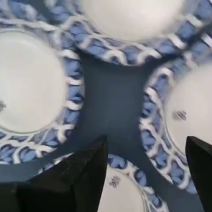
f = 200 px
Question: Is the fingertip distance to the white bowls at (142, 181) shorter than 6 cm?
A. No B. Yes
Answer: A.

